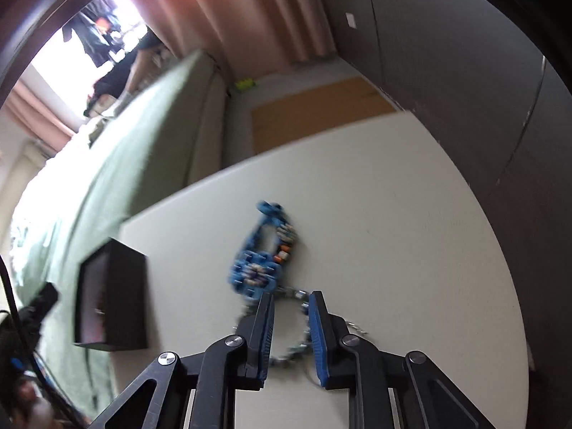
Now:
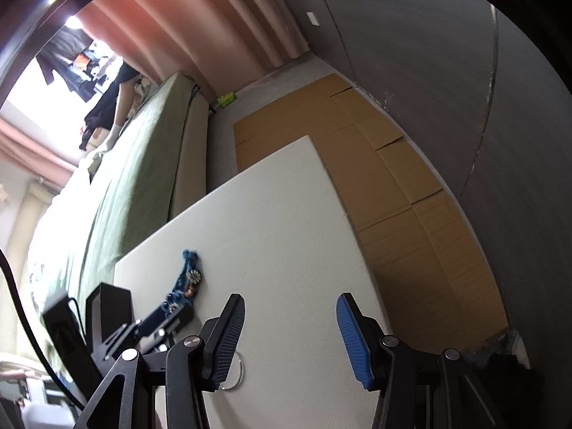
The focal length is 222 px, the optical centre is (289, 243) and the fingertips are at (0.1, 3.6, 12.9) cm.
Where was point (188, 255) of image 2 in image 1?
[268, 208]
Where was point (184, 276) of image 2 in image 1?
[260, 234]
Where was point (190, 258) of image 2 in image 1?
[275, 212]
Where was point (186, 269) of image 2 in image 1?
[267, 225]
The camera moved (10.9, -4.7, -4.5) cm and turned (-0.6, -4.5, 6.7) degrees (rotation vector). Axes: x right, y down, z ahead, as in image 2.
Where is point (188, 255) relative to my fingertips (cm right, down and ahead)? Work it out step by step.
Same point in image 1: (268, 208)
Lens distortion: too large to triangulate
Depth by eye ≈ 23.8 cm
Right of the camera ≈ -11.8 cm
Down from the camera ≈ 1.5 cm
From the fingertips = (right, down, depth) - fingertips = (-11.8, 1.5, 23.8) - (0.1, 3.6, 12.9) = (-11.9, -2.1, 10.9) cm
Between the fingers? no
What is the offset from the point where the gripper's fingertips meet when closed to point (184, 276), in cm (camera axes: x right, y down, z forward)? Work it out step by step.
Same point in image 1: (260, 234)
Lens distortion: too large to triangulate
Depth by eye ≈ 23.2 cm
Right of the camera ≈ -12.1 cm
Down from the camera ≈ 3.8 cm
From the fingertips = (right, down, depth) - fingertips = (-12.1, 3.8, 23.2) - (0.1, 3.6, 12.9) = (-12.2, 0.2, 10.3) cm
Between the fingers? no
